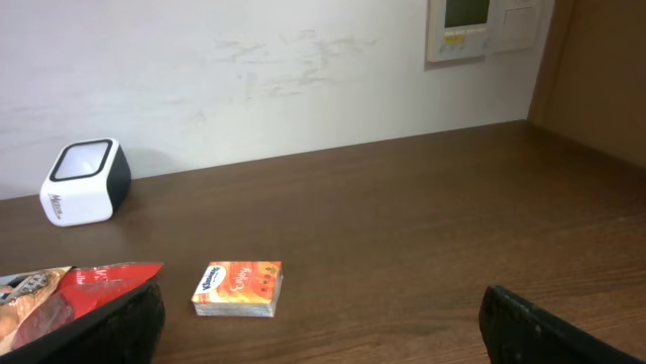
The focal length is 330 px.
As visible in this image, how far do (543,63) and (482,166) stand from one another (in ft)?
0.982

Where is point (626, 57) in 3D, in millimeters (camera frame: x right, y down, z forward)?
(478, -193, 508)

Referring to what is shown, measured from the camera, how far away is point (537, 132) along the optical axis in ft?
2.080

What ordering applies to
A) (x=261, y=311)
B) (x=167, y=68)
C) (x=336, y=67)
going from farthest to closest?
(x=336, y=67) → (x=167, y=68) → (x=261, y=311)

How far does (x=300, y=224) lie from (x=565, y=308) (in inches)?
11.28

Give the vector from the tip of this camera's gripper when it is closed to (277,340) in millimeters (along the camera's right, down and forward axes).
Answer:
(-37, 102, 186)

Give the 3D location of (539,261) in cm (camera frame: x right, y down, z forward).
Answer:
(22.5, 8.3, 33.3)

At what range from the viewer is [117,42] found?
1.650 ft

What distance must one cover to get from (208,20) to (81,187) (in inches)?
12.24

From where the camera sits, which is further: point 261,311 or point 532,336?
point 261,311

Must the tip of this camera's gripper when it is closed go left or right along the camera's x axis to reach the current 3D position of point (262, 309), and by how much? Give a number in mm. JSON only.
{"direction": "left", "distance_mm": 51}

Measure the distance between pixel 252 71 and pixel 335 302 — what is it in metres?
0.412

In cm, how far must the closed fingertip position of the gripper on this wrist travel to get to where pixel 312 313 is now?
22.5

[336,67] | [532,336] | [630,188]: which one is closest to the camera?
[532,336]

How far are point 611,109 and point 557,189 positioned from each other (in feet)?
0.719

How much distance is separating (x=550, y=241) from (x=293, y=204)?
31.8 cm

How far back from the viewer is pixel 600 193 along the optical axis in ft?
1.414

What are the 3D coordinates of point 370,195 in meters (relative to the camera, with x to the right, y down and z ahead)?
(0.074, 0.022, 0.479)

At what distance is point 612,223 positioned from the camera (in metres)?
0.375

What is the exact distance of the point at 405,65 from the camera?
0.602 metres

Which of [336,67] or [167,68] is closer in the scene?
[167,68]

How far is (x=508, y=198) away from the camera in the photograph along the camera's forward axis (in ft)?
1.444

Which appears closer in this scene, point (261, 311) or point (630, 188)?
point (261, 311)

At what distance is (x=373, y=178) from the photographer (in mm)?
524

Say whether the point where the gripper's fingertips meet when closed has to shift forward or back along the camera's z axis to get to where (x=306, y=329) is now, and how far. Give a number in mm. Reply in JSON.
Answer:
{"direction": "forward", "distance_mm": 193}

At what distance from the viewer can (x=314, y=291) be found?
1.068ft

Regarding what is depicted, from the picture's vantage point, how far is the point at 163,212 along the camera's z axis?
1.602 ft
